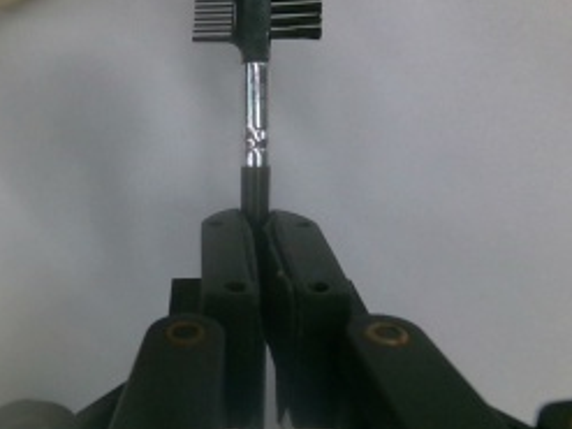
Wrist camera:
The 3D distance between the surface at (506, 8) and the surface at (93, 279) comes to 12.9 cm.
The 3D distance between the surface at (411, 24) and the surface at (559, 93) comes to 4.3 cm.
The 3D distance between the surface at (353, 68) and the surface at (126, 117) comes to 6.1 cm.
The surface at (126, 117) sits 12.7 cm from the camera.
